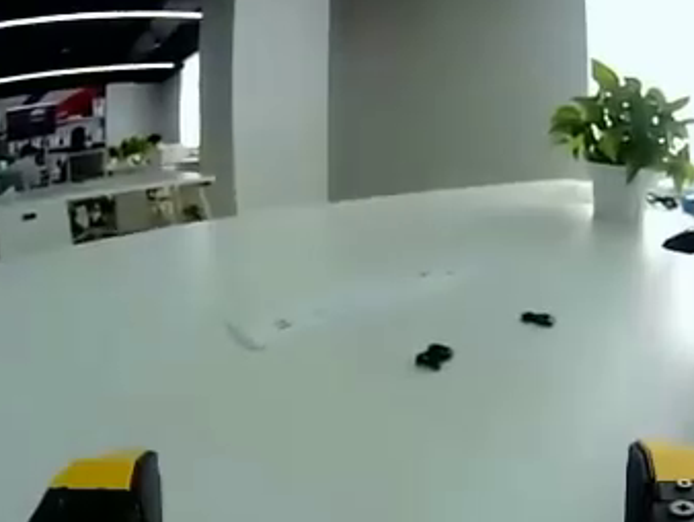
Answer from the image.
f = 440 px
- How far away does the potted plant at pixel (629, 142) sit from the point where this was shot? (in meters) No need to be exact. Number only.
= 0.75
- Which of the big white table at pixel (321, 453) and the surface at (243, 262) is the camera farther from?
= surface at (243, 262)
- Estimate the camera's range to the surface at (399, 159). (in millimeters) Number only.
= 3197
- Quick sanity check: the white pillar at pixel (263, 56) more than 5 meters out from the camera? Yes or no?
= No.
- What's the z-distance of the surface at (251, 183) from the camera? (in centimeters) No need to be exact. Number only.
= 243
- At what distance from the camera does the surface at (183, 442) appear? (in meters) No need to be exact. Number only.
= 0.23
